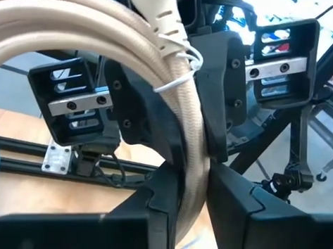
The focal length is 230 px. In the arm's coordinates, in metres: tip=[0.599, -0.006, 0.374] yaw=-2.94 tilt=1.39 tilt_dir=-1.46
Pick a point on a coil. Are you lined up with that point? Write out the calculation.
Coil: pixel (81, 38)
Where the gripper would land if it went straight down: (189, 164)
Offset right in the picture ≈ -0.063 m
Offset up in the picture ≈ 0.006 m
Picture right, in the arm's axes = (cos(yaw), sin(yaw)) = (cos(-2.94), sin(-2.94)) = (-0.980, -0.200)
Picture up, in the arm's axes = (-sin(yaw), cos(yaw)) = (0.200, -0.980)
Move = offset right × picture right + offset up × picture up = -0.063 × (-0.980, -0.200) + 0.006 × (0.200, -0.980) = (0.063, 0.007) m
New position = tip + move = (0.599, -0.006) + (0.063, 0.007) = (0.662, 0.001) m
Length of the move = √(0.063² + 0.007²) = 0.063 m
Lined up (within 0.02 m)? 0.063 ≥ 0.02, so no
